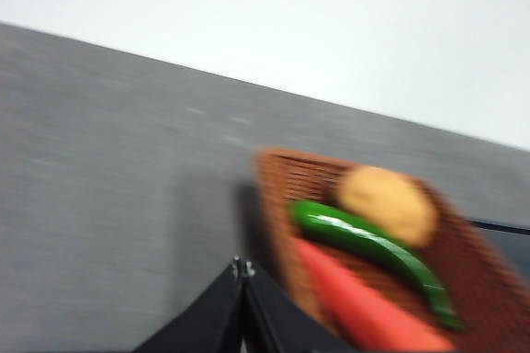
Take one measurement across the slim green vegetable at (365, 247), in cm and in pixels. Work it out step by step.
Real span ≈ 14.8 cm
Edges: (294, 201), (450, 302)
Span in pixels = √((450 - 294)² + (302 - 201)²) = 186 px
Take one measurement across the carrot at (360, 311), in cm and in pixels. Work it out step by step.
Real span ≈ 3.6 cm
Edges: (346, 332), (376, 290)
Span in pixels = √((376 - 346)² + (332 - 290)²) = 52 px
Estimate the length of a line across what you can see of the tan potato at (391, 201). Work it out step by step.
Real span ≈ 9.9 cm
Edges: (344, 174), (435, 227)
Span in pixels = √((435 - 344)² + (227 - 174)²) = 105 px
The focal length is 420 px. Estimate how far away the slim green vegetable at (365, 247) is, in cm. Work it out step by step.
Depth = focal length · real span / span in pixels = 420 · 14.8 / 186 = 33.4 cm
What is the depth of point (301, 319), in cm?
9.2
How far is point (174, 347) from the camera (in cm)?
8.0
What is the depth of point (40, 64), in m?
0.543
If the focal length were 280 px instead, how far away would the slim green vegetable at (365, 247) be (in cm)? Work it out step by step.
Depth = focal length · real span / span in pixels = 280 · 14.8 / 186 = 22.3 cm
